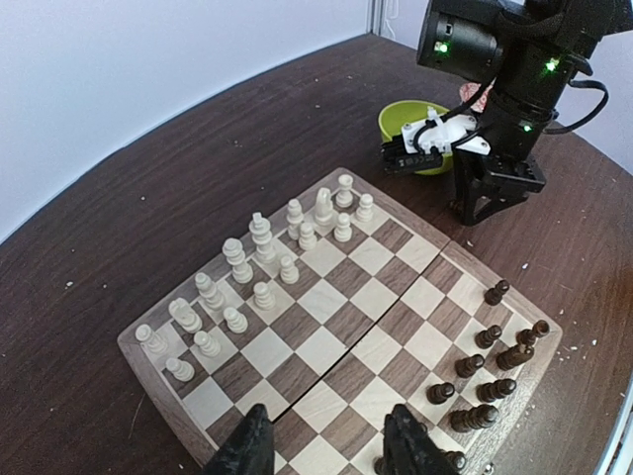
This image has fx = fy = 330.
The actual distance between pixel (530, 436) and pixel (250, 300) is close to 0.273 m.
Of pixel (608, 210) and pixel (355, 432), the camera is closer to pixel (355, 432).
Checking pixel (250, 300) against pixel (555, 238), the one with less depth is pixel (250, 300).
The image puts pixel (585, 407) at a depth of 0.227 m.
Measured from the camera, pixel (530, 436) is 0.219 m away.
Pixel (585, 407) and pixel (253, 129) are 0.518 m apart.
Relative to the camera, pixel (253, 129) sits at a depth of 0.440 m.
